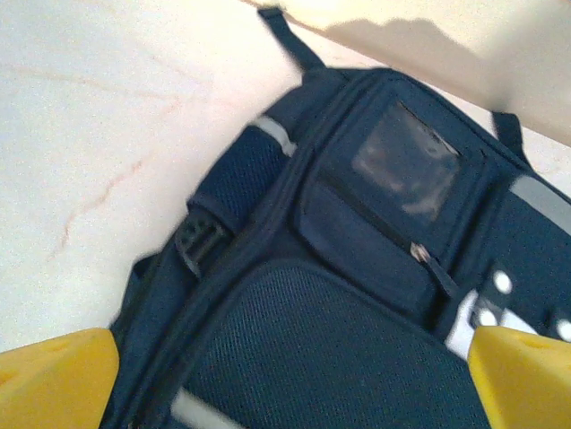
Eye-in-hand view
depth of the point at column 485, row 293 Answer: In camera coordinates, the point at column 485, row 293 has a depth of 0.238 meters.
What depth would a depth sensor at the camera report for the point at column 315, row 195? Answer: The point at column 315, row 195 appears at a camera distance of 0.226 meters.
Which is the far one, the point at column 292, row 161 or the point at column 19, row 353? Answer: Depth comparison of the point at column 292, row 161 and the point at column 19, row 353: the farther is the point at column 292, row 161.
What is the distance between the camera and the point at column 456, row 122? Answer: In camera coordinates, the point at column 456, row 122 has a depth of 0.305 meters.
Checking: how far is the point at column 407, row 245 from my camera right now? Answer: Seen from the camera, the point at column 407, row 245 lies at a depth of 0.233 meters.
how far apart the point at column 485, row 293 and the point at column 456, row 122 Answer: The distance separating the point at column 485, row 293 and the point at column 456, row 122 is roughly 0.150 meters.
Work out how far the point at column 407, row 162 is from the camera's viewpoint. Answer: From where the picture was taken, the point at column 407, row 162 is about 0.266 meters away.
